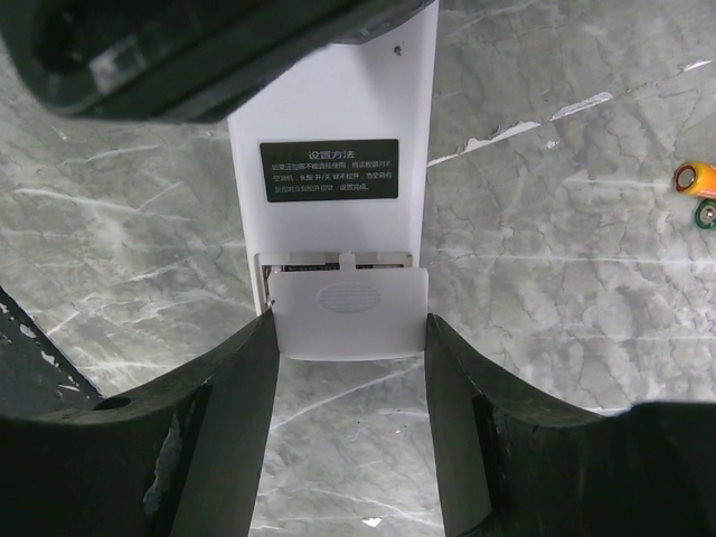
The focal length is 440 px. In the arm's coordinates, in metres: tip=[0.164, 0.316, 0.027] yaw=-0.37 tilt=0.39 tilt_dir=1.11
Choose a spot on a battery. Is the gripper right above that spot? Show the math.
Battery: at (695, 178)
Where the gripper would land: (350, 321)
Gap right in the picture ≈ 0.110 m
Gap up in the picture ≈ 0.047 m
Picture right, in the arm's axes = (cos(yaw), sin(yaw)) = (cos(-0.37), sin(-0.37)) = (0.932, -0.362)
Picture up, in the arm's axes = (-sin(yaw), cos(yaw)) = (0.362, 0.932)
Move = gap right × picture right + gap up × picture up = 0.110 × (0.932, -0.362) + 0.047 × (0.362, 0.932) = (0.120, 0.004) m
New position = tip + move = (0.164, 0.316) + (0.120, 0.004) = (0.284, 0.320) m
Length of the move = √(0.120² + 0.004²) = 0.120 m
Lined up (within 0.02 m)? 0.120 ≥ 0.02, so no
